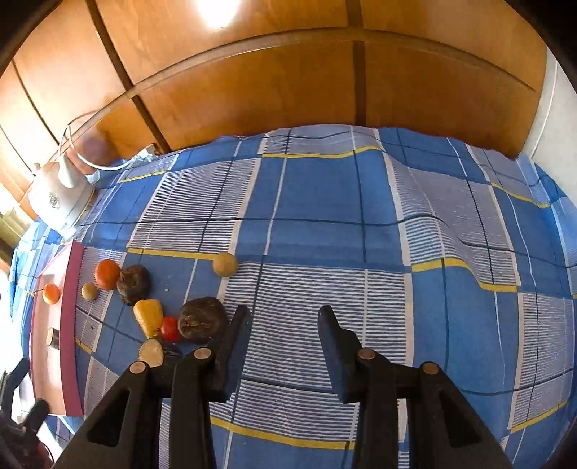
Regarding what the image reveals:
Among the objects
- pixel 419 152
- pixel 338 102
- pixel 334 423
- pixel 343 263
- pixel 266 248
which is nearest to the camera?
pixel 334 423

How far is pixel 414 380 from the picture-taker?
2.55 inches

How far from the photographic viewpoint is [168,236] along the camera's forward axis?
0.25 metres

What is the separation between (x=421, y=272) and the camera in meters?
0.17

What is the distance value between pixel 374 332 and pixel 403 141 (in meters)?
0.27

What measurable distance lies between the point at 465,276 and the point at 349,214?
130 millimetres

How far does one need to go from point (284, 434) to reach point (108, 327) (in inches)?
9.44

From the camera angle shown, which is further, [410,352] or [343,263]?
[343,263]

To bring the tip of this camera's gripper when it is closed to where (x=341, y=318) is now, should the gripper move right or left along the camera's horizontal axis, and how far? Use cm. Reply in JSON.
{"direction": "right", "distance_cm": 4.7}

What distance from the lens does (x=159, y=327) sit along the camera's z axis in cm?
17.8

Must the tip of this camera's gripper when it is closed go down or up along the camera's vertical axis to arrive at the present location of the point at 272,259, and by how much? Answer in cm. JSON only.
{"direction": "up", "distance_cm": 3.0}

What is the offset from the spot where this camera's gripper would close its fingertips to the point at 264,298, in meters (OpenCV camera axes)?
(-0.018, 0.004, 0.064)

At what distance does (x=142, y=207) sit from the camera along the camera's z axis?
29.8cm

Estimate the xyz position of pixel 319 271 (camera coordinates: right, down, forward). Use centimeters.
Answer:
(3.2, 1.7, 19.7)

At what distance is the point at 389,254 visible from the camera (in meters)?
0.19

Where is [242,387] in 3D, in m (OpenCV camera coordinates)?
(-0.034, 0.111, 0.155)

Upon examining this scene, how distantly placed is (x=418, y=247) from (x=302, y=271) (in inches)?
4.37

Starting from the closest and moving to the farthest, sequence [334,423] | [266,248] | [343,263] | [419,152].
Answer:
1. [334,423]
2. [343,263]
3. [266,248]
4. [419,152]

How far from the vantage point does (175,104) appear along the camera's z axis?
297 mm

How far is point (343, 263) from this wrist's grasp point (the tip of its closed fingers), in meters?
0.09

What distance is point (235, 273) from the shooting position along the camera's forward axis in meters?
0.21

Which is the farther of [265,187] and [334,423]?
[265,187]

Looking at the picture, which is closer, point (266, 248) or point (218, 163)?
point (266, 248)

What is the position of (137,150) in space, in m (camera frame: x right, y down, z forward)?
(-0.335, -0.233, 0.387)

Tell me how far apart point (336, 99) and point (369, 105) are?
5.3cm

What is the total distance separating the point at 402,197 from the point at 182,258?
0.804 feet

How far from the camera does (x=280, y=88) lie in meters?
0.27
